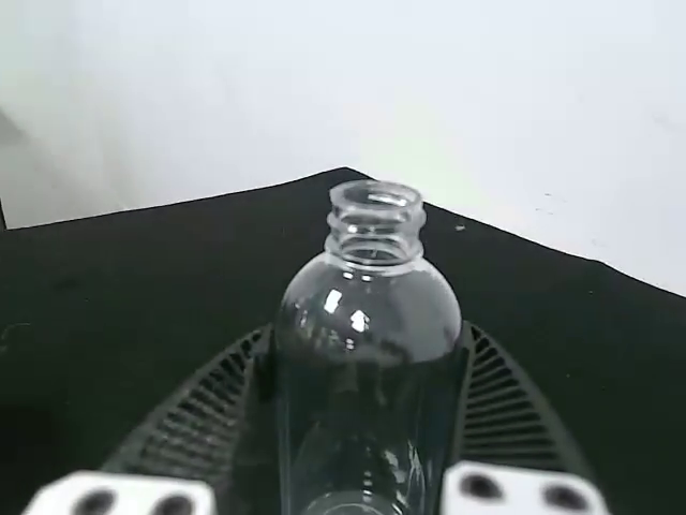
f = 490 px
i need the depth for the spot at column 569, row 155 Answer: It's about 0.406 meters away.
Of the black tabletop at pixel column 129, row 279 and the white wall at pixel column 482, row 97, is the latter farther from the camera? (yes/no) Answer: yes
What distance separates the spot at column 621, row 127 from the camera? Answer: Approximately 0.377 meters.
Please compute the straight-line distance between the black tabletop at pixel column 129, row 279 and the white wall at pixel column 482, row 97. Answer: Close to 0.334 meters.
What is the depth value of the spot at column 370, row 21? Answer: It's 0.485 meters away.
